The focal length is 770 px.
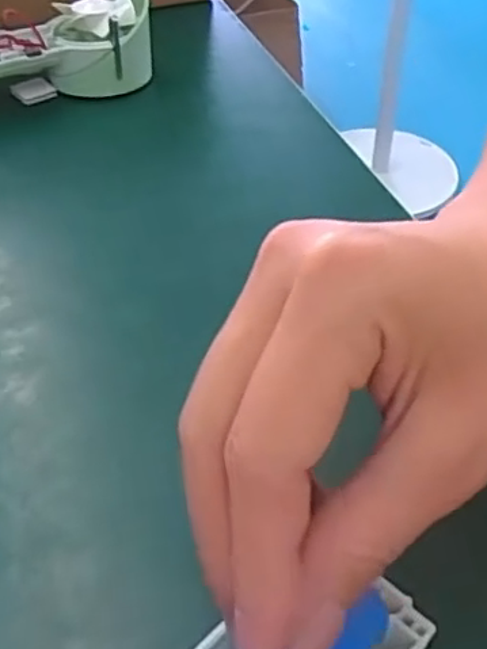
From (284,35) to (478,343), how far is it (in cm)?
145.2

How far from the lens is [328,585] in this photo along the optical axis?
18.7cm

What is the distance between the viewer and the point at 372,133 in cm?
182.8

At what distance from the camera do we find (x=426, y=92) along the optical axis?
2441 mm

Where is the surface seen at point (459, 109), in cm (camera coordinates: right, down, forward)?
(70.4, -70.2, 237.0)

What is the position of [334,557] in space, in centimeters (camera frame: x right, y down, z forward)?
(2.1, 5.0, 18.7)

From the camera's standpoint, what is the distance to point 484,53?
2556 mm

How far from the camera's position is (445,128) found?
92.99 inches

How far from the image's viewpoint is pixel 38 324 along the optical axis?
1.060ft

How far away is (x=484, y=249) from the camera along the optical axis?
0.193 m

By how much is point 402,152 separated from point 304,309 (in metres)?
1.627

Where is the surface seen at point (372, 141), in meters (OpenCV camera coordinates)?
(0.318, -0.453, 1.820)

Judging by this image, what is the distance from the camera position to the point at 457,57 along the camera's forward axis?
8.522ft

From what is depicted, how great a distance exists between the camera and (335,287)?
0.549 feet
